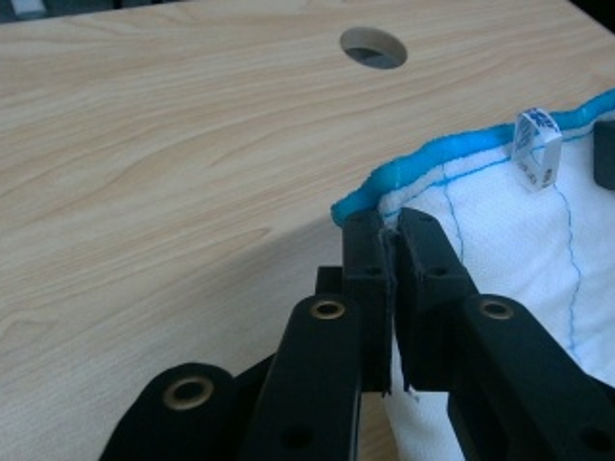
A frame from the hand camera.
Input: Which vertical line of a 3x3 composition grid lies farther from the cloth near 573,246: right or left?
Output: Left
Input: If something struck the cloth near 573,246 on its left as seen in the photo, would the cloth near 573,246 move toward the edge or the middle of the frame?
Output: The edge
